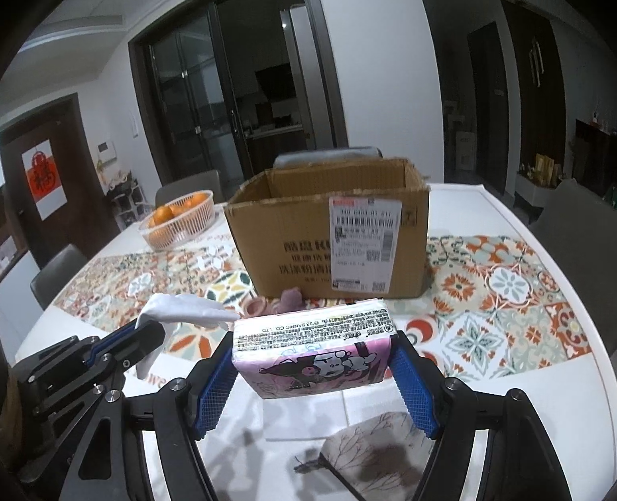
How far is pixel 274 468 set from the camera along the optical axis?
0.506 ft

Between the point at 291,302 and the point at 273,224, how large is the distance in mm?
104

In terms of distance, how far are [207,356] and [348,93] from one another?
56.54 inches

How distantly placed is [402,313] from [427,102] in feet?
4.499

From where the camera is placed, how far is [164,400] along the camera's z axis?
0.191 feet

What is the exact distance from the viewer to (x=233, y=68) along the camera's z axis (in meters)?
2.896

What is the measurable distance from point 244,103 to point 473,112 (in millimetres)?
3399

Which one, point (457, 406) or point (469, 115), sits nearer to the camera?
point (457, 406)

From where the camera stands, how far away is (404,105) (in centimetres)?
115.8

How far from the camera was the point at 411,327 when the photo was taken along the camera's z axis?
0.264m

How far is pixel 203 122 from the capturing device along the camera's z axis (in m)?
1.573

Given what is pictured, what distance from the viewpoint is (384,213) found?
9.48 inches

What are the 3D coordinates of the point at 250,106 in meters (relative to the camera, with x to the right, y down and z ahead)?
(-0.919, -2.291, 3.344)

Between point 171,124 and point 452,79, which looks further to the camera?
point 452,79

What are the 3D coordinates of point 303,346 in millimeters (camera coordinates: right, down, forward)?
(-2, 38, 93)

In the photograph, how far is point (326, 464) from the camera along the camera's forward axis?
0.494 ft

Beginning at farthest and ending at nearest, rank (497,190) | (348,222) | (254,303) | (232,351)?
(497,190) → (254,303) → (348,222) → (232,351)
